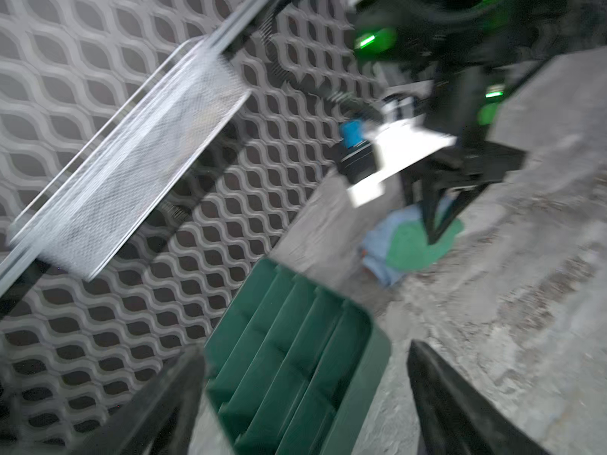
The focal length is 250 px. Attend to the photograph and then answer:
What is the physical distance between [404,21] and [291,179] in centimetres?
53.2

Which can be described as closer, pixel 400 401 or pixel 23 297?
pixel 400 401

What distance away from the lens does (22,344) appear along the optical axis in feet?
1.589

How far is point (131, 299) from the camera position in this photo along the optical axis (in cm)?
56.6

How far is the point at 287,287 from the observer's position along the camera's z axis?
1.695 feet

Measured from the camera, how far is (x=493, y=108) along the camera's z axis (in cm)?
19.4

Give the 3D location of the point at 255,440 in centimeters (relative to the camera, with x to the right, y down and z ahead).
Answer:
(-7.1, 29.8, 40.1)

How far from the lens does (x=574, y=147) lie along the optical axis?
359mm

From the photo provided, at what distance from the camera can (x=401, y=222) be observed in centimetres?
25.1

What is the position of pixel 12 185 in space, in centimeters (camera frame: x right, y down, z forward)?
(-48.1, -6.5, 42.7)

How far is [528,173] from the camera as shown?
38.3cm

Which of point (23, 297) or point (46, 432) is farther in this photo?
point (46, 432)

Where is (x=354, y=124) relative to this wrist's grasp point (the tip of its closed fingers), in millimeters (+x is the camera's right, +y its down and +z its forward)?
(39, -122, 99)

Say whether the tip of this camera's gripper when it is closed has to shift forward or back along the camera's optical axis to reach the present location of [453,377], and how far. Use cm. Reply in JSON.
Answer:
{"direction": "back", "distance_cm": 2.2}

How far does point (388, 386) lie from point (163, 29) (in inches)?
27.12

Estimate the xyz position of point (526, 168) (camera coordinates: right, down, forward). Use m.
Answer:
(0.347, -0.086, 0.387)

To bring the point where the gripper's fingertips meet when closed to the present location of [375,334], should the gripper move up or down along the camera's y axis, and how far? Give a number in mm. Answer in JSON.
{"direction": "down", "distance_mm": 81}

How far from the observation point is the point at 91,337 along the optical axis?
543 mm

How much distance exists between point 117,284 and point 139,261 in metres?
0.057

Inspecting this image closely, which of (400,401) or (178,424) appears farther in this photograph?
(400,401)

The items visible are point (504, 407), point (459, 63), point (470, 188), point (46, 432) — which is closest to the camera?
point (459, 63)

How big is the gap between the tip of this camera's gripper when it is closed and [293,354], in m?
0.362

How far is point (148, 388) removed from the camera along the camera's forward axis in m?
0.072

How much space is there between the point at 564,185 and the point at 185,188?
2.180 feet

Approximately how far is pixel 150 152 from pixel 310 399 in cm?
42.7

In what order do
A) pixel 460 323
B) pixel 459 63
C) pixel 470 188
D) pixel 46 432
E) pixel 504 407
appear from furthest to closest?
pixel 46 432 > pixel 460 323 > pixel 504 407 > pixel 470 188 > pixel 459 63

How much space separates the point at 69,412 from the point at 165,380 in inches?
28.29
